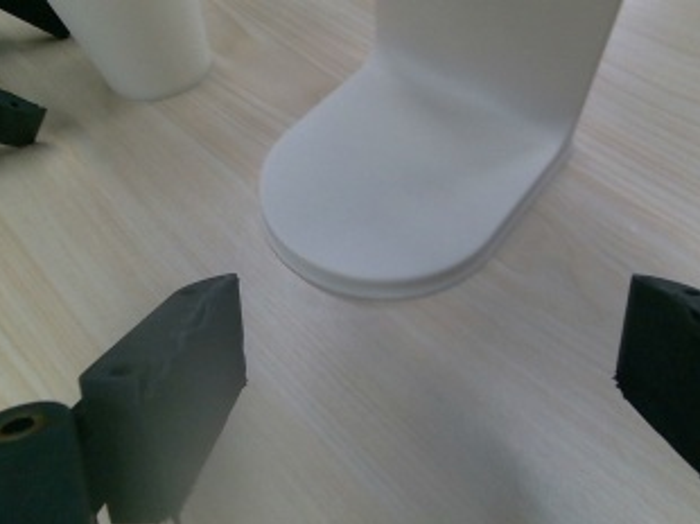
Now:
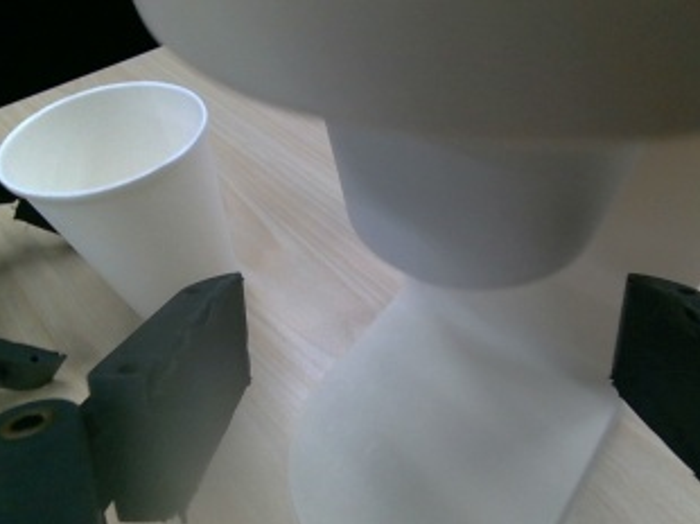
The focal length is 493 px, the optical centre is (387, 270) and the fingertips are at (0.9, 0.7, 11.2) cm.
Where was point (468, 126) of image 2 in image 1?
out of view
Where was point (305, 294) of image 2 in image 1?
[276, 74]
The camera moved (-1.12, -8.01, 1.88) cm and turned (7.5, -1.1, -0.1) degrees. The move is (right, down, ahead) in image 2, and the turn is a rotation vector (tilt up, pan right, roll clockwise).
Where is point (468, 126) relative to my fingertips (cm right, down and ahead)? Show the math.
Same point in image 1: out of view, so can't triangulate
Estimated depth: about 8.7 cm
Right of the camera = (x - centre x) * depth / focal length = (468 - 387) * 8.7 / 493 = 1.4 cm
Down from the camera = (y - centre y) * depth / focal length = (126 - 270) * 8.7 / 493 = -2.5 cm
From the fingertips = (right, down, depth) - fingertips = (1.4, -2.5, 8.7) - (0.9, 0.7, 11.2) = (0.5, -3.2, -2.5) cm
Would the fingertips close on that exact spot? no
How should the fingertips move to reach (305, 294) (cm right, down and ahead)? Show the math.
Same point in image 1: (276, 74)
Lens distortion: small
Corrected for the turn = (276, 74) rotated by (-7.5, 1.1, 0.1) degrees = (291, 146)
Shift in y = 146 - 294 = -148 px
Pixels from centre = 146 - 270 = -124 px
Depth = (focal length * move down - pixels from centre * move ahead) / shift = (493 * (-8.01) - (-124) * 1.88) / (-148) = (-3948.93 - (-233.12)) / (-148) = -3715.81 / (-148) = 25.1 cm
Right of the camera = (x - centre x) * depth / focal length = (305 - 387) * 25.1 / 493 = -4.2 cm
Down from the camera = (y - centre y) * depth / focal length = (294 - 270) * 25.1 / 493 = 1.2 cm
From the fingertips = (right, down, depth) - fingertips = (-4.2, 1.2, 25.1) - (0.9, 0.7, 11.2) = (-5.1, 0.5, 13.9) cm
Would the fingertips close on that exact spot? no
